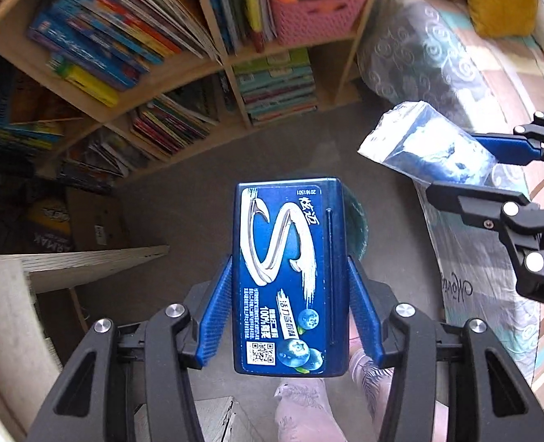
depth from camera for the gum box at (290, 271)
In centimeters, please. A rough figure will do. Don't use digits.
Ten centimetres.

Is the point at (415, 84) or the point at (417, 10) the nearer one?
The point at (417, 10).

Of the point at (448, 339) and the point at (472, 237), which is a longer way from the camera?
The point at (472, 237).

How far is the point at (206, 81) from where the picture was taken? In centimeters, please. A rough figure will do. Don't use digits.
Seventy-five centimetres.

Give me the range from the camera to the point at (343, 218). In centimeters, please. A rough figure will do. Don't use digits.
Eleven centimetres.

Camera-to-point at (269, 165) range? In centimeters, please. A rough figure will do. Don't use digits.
Seventy-nine centimetres.

